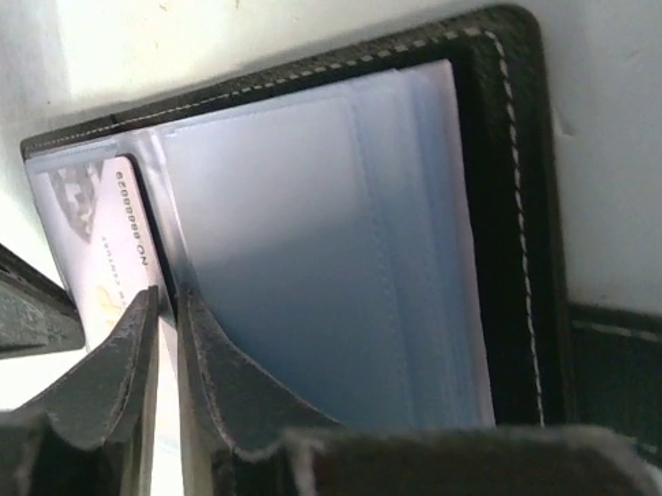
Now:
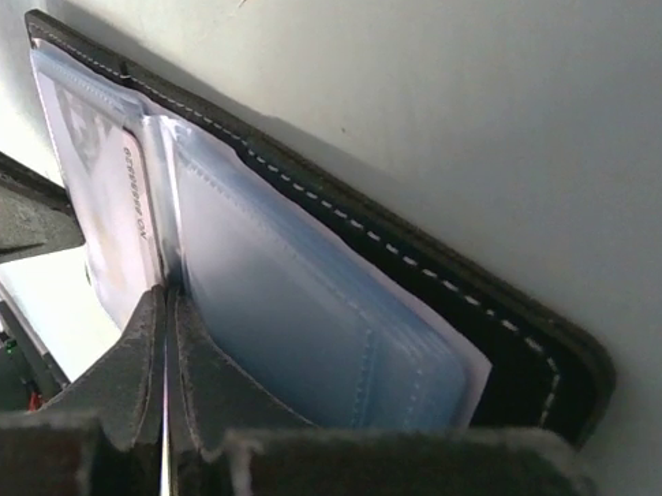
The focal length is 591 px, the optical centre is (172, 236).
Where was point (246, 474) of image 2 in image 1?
on the gripper
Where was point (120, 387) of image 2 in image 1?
on the gripper
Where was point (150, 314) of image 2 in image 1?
on the gripper
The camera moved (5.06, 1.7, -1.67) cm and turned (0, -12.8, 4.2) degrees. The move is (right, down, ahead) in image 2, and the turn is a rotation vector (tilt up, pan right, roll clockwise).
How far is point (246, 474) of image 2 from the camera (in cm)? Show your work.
In image 1: it moves with the camera, so can't triangulate
Depth by eye ≈ 3.2 cm
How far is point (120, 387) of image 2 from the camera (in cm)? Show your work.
In image 1: it moves with the camera, so can't triangulate
Depth by eye ≈ 8.6 cm
